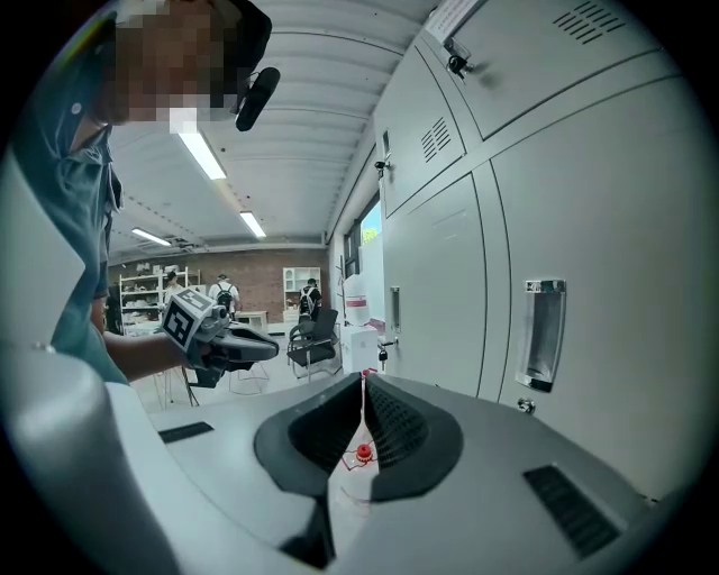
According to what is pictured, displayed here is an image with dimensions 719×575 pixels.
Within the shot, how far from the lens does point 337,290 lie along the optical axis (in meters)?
4.32

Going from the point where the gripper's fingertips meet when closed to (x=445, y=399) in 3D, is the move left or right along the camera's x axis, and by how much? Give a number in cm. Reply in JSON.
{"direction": "right", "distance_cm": 4.2}

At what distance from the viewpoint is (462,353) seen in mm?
218

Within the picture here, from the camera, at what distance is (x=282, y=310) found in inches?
185.02

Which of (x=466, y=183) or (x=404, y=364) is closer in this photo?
(x=466, y=183)

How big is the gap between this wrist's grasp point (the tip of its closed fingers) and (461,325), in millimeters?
190

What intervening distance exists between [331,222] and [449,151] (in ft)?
13.37

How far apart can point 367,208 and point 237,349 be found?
9.760ft

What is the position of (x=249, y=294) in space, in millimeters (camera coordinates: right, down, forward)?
(-3257, 179, 4424)

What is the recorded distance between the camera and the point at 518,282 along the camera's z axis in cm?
14.3

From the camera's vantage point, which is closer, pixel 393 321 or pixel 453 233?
pixel 453 233

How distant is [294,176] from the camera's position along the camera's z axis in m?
2.23

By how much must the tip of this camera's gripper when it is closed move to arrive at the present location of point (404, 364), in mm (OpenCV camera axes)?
(106, 122, 261)

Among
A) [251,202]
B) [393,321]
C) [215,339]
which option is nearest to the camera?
[215,339]

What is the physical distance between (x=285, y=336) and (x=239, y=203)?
3516 mm

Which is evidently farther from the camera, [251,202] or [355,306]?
[251,202]

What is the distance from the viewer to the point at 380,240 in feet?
7.85

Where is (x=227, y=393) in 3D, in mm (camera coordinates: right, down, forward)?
(-1776, 1388, 1681)

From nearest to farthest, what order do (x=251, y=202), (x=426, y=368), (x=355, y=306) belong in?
(x=426, y=368)
(x=355, y=306)
(x=251, y=202)

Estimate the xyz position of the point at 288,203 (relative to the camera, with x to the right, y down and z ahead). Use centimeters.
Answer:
(-145.6, -167.6, 299.8)

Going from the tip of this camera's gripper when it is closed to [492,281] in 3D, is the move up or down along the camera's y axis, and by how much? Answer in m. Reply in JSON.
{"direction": "up", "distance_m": 0.062}

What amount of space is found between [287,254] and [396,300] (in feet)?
16.41

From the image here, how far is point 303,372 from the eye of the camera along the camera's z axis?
2.46 metres

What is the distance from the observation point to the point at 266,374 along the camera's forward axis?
91.69 inches

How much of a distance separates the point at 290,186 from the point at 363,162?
1.41m

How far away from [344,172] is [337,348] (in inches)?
116.89

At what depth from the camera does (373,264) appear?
2.66 m
